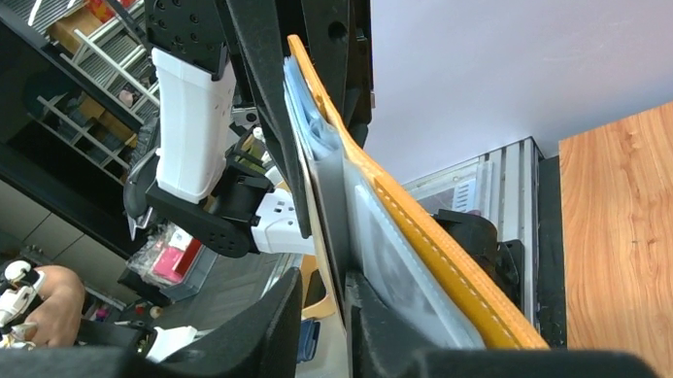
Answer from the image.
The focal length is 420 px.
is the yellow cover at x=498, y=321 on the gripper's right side Yes
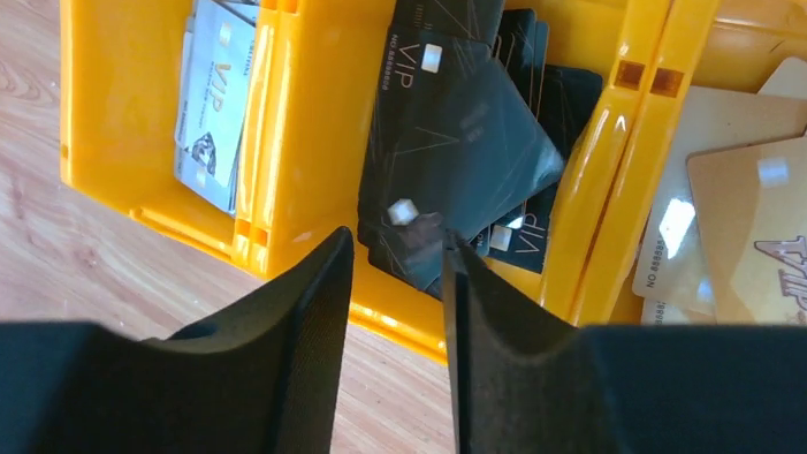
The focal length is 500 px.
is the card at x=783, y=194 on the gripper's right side Yes
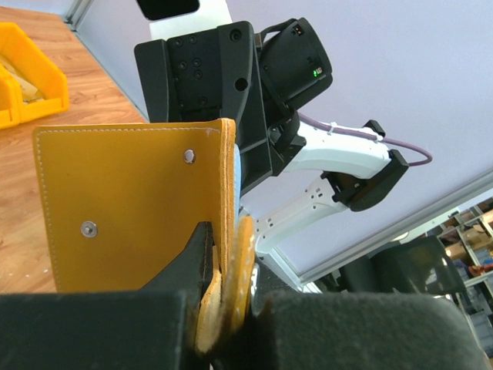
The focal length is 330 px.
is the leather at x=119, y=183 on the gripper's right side No
